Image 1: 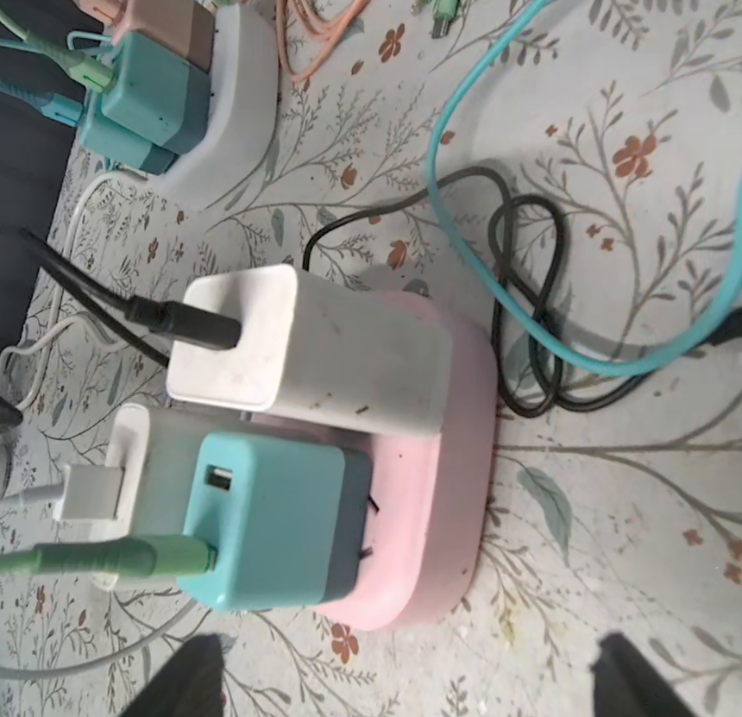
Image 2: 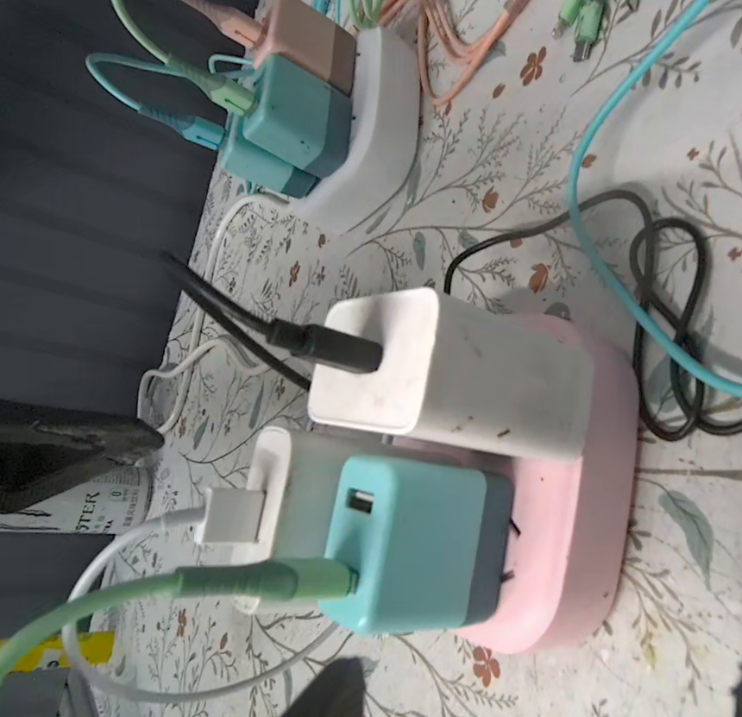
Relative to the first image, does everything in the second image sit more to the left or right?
right
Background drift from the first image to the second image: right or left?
right
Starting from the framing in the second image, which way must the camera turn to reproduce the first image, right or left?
right
